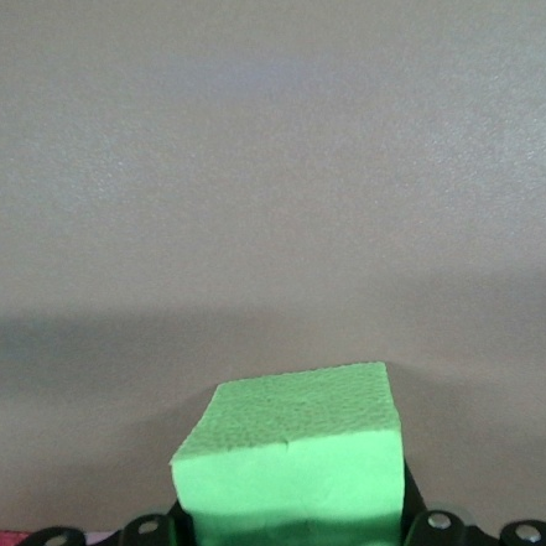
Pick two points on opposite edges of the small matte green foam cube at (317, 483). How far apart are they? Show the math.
Actual span ≈ 5.8 cm
Edge pixels: (179, 501), (403, 473)
Apparent span = sqrt((403 - 179)^2 + (501 - 473)^2) = 226 px
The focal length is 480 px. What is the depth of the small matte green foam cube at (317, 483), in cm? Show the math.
Depth = focal length * actual span / apparent span = 480 * 5.8 / 226 = 12.3 cm
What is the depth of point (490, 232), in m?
0.17
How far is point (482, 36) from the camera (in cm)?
16.1
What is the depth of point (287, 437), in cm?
12.0
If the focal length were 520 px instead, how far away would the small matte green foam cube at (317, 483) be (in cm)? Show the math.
Depth = focal length * actual span / apparent span = 520 * 5.8 / 226 = 13.3 cm
